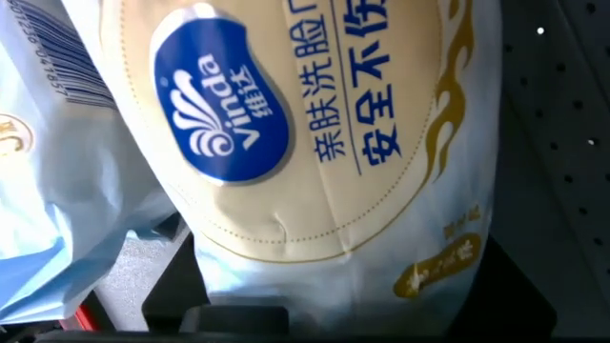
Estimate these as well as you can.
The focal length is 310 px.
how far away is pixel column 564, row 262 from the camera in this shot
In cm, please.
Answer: Roughly 22 centimetres
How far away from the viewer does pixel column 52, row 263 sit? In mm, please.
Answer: Roughly 77 millimetres
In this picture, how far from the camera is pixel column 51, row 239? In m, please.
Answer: Roughly 0.08 metres
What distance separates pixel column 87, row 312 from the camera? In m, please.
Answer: Roughly 0.17 metres
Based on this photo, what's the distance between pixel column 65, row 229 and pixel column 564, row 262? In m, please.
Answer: Roughly 0.28 metres
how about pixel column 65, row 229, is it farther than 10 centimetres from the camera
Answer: No
